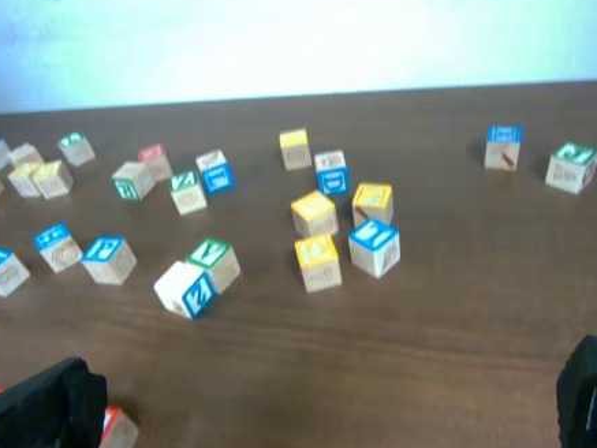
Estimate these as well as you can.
**Question:** between the point at (32, 358) and the point at (458, 86) which is further from camera
**Answer:** point at (458, 86)

**Question:** From the camera, how far is the point at (502, 338) (centimeters)? Digits only.
**Answer:** 30.1

**Question:** Okay, the point at (298, 332) versus the point at (568, 413): which one's closer to the camera?
**Answer:** point at (568, 413)

**Question:** The point at (312, 400) closer than 50 cm to the lens?
**Answer:** yes

**Question:** does the point at (155, 331) sit further than 30 cm away from the lens
**Answer:** yes

**Question:** In three-dimensional space, how far apart are the point at (155, 331) and the point at (458, 86) (centimeters)? Digits only.
**Answer:** 48.4

**Question:** Distance from the point at (502, 338) to the point at (32, 358) (centimeters)? Digits only.
**Answer:** 36.4

